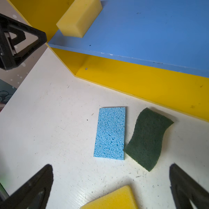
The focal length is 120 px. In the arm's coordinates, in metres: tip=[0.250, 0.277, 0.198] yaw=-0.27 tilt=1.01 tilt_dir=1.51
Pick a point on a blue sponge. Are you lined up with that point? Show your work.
Blue sponge: pixel (110, 133)
Spot straight below the gripper: (138, 173)
Offset right in the image ≈ -0.059 m
Offset up in the image ≈ 0.080 m
Image right, in the arm's axes = (cos(yaw), sin(yaw)) = (cos(-0.27), sin(-0.27)) = (0.964, -0.267)
Image up, in the arm's axes = (-sin(yaw), cos(yaw)) = (0.267, 0.964)
Move = offset right × image right + offset up × image up = -0.059 × (0.964, -0.267) + 0.080 × (0.267, 0.964) = (-0.036, 0.093) m
Goal = tip + move = (0.250, 0.277) + (-0.036, 0.093) = (0.214, 0.370) m
Length of the move = √((-0.036)² + 0.093²) = 0.100 m
Lined up (within 0.02 m)? 0.100 ≥ 0.02, so no
